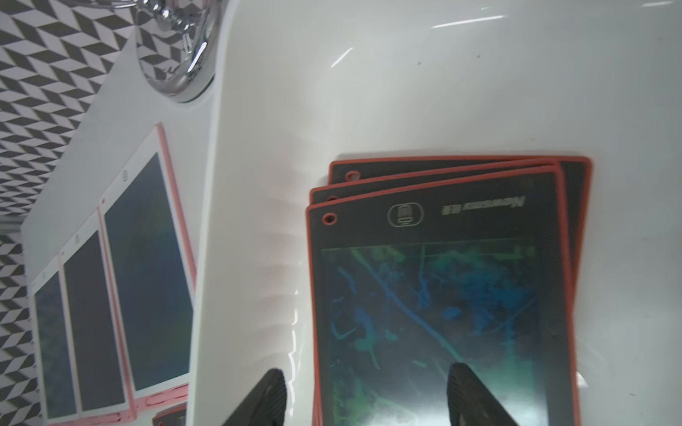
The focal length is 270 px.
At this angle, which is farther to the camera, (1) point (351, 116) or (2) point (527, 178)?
(1) point (351, 116)

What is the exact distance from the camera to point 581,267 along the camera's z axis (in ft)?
0.404

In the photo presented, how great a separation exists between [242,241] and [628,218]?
0.191m

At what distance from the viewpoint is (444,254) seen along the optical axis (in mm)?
134

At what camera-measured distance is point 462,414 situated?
0.073 m

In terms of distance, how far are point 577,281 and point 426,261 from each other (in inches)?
2.63

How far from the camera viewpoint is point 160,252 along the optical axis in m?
0.287

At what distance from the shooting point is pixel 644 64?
0.118m

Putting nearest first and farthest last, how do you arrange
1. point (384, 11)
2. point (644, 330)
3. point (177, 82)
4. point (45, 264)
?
1. point (644, 330)
2. point (384, 11)
3. point (177, 82)
4. point (45, 264)

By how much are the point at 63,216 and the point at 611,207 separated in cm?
69.0

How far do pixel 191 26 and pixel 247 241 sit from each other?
0.200 m

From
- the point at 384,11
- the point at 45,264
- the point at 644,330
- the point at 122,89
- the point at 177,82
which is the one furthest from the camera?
the point at 45,264

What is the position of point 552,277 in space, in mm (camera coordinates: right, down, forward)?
(90, 26, 114)

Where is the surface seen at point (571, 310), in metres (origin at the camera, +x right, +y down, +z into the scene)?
(0.096, 0.038, 0.112)

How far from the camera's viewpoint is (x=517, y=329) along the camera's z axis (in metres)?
0.118

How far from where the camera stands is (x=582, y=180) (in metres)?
0.123

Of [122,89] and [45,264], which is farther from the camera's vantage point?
[45,264]

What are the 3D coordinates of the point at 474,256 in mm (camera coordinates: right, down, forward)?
(63, 19, 128)

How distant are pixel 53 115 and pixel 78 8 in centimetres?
17.8

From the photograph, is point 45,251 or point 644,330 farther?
point 45,251

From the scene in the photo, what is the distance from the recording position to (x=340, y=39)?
168 mm

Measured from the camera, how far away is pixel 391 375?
142 mm

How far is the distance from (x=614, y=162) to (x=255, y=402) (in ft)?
0.549
